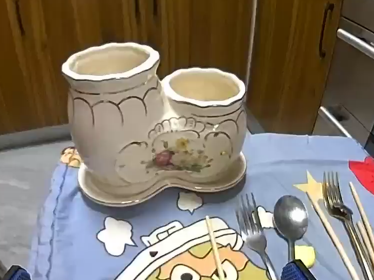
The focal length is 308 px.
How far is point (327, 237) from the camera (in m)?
0.288
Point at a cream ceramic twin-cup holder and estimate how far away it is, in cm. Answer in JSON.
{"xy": [157, 121], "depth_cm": 26.5}
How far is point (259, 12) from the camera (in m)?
0.949
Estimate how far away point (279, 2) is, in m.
0.810
